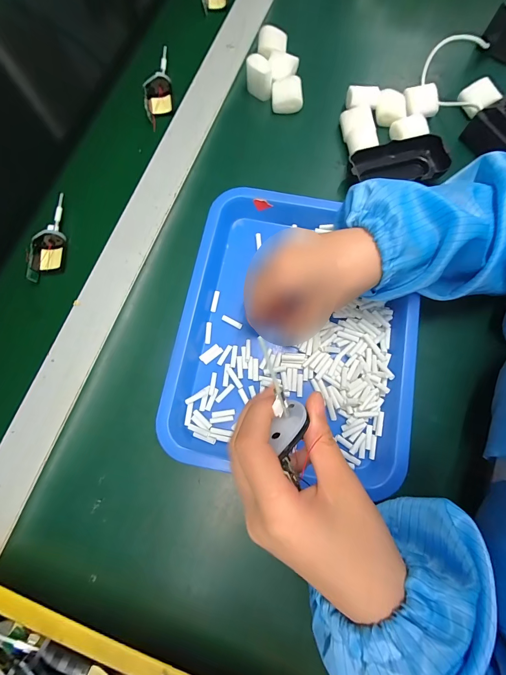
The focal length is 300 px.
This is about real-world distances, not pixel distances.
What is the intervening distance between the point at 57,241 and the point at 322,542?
0.381m

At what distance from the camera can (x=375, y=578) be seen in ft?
0.465

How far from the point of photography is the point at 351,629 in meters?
0.149

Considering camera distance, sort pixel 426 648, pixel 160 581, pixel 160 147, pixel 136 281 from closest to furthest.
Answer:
1. pixel 426 648
2. pixel 160 581
3. pixel 136 281
4. pixel 160 147

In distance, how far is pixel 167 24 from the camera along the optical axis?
46.4cm

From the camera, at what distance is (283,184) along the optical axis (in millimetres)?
382

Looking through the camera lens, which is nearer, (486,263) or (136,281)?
(486,263)

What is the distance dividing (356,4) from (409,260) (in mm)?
510

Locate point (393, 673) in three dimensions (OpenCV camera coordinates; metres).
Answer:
(0.062, 0.149, 0.133)

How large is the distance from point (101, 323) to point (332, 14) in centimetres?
56.6

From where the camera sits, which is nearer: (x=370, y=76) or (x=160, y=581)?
(x=160, y=581)

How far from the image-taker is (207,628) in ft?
0.824

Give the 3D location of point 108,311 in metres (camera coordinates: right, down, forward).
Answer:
(-0.155, -0.028, 0.320)

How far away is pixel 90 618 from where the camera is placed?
25.4 centimetres

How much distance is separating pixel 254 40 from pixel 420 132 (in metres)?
0.259

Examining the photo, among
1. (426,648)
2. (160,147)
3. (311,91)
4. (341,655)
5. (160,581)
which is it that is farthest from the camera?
(311,91)

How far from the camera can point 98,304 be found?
321 millimetres

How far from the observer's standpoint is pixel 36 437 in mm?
288

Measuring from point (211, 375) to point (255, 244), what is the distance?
154 millimetres

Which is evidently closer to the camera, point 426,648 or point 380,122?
point 426,648

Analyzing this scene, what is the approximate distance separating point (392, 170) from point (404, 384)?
0.259 m

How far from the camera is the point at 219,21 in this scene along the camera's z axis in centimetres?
45.1

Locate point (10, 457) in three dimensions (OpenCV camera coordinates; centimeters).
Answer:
(-23.0, 11.3, 28.3)
